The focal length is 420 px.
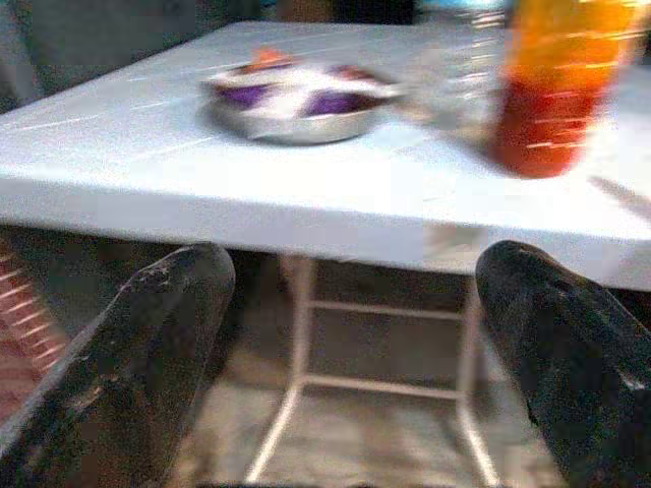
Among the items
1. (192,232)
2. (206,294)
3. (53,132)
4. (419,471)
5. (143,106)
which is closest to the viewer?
(206,294)

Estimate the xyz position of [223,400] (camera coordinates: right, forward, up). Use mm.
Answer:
(-232, 916, -348)

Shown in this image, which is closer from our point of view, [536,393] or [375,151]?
[536,393]

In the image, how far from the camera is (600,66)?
0.804 ft

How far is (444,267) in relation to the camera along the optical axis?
0.876ft

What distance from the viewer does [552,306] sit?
0.228 ft

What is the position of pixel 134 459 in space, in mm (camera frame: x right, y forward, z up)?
(-29, 61, -32)

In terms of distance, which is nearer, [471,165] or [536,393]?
[536,393]

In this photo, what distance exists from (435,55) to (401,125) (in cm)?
6.2

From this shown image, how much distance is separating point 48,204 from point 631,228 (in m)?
0.37

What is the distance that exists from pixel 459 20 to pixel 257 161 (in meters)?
0.18

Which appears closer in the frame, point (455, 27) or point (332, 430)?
point (455, 27)

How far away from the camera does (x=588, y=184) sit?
281 millimetres

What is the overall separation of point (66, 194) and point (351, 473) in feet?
2.46

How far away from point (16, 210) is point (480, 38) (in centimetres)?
35.9

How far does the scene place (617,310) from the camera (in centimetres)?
6.6

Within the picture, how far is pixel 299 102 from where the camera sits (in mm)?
318

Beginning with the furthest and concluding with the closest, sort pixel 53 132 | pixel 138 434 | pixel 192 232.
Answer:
pixel 53 132, pixel 192 232, pixel 138 434

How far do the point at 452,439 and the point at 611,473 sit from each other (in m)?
0.91

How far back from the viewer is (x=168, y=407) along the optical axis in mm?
68

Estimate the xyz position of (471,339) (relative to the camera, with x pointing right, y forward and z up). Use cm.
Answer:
(26.9, 77.7, -18.0)

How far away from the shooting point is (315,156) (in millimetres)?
307

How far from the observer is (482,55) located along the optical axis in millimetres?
318
